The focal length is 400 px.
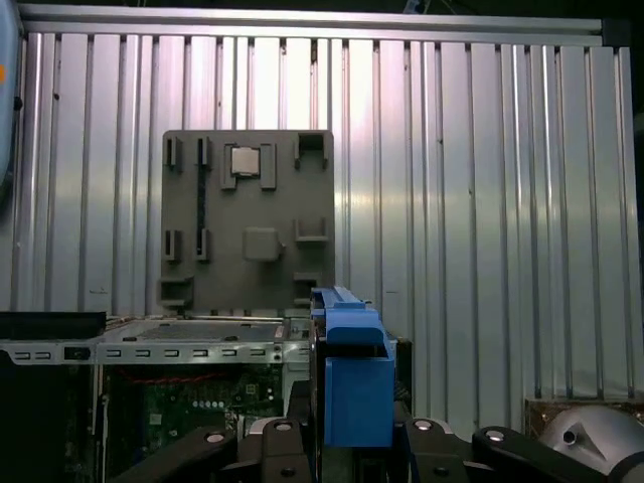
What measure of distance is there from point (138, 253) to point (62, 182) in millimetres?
128

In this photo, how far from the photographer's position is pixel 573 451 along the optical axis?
44.4 centimetres

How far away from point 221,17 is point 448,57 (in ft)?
0.966

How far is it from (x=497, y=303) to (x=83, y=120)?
0.564m

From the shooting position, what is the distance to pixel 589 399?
0.488 metres

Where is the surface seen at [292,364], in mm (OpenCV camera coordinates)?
(-22, 96, 322)

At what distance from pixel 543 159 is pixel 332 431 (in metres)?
0.517

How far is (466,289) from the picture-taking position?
1.632 feet

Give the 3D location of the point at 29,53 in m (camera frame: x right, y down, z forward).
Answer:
(-0.360, -0.239, 0.491)

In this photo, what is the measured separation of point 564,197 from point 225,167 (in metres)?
0.431

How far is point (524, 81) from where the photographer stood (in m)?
0.518

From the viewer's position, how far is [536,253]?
0.505m

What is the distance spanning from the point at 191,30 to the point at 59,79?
17.6 cm

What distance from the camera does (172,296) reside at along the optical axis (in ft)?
1.474

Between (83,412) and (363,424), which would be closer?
(363,424)

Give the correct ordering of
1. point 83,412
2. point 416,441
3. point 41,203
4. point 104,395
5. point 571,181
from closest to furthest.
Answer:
1. point 416,441
2. point 104,395
3. point 83,412
4. point 41,203
5. point 571,181

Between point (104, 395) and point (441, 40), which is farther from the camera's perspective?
point (441, 40)

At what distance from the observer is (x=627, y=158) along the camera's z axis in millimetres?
518

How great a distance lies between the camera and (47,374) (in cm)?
40.8

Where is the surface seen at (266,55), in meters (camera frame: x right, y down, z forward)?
(-0.068, -0.241, 0.504)

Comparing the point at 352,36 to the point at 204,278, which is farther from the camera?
the point at 352,36

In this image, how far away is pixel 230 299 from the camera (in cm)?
47.4

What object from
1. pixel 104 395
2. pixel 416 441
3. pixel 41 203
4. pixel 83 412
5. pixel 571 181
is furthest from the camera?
pixel 571 181
